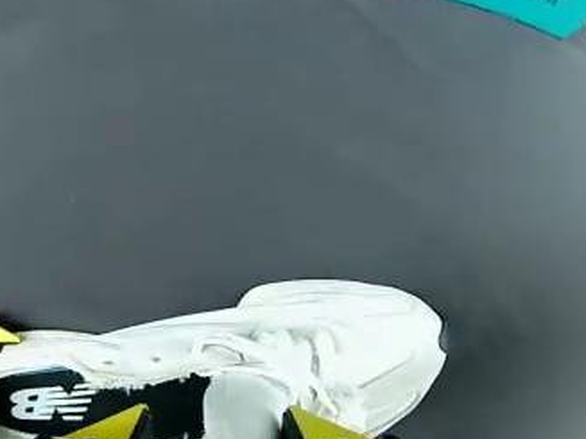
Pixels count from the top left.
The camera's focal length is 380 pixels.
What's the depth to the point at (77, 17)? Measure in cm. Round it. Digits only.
26
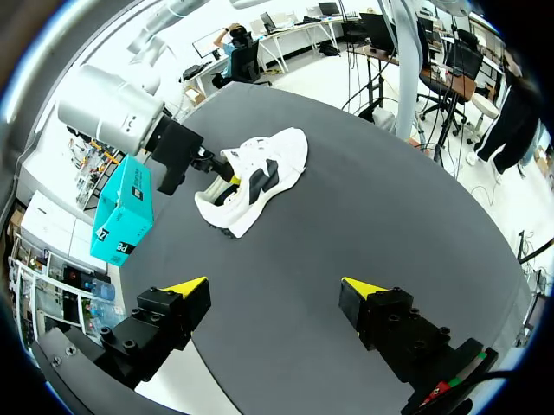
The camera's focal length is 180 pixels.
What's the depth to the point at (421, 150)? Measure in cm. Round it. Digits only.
73
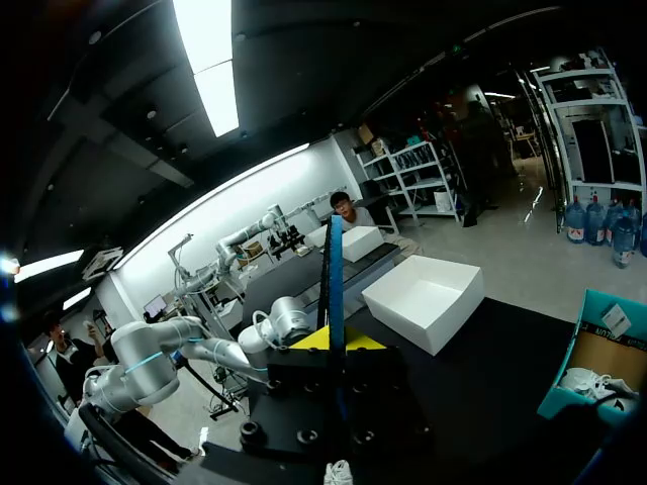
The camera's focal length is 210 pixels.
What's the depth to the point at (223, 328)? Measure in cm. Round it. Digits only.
190
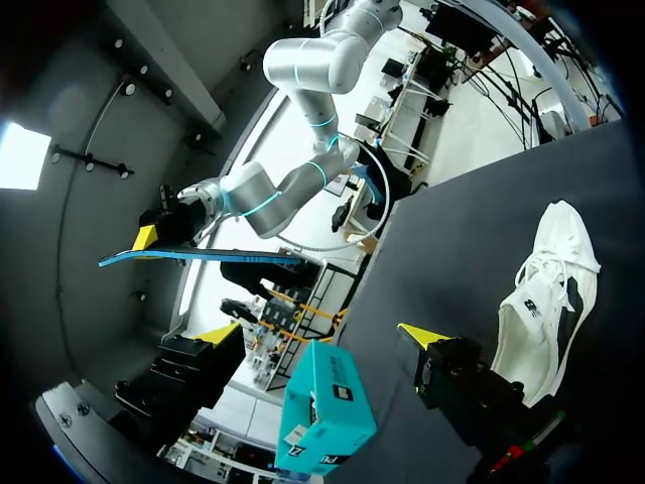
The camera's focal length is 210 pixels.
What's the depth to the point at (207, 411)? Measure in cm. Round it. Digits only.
192
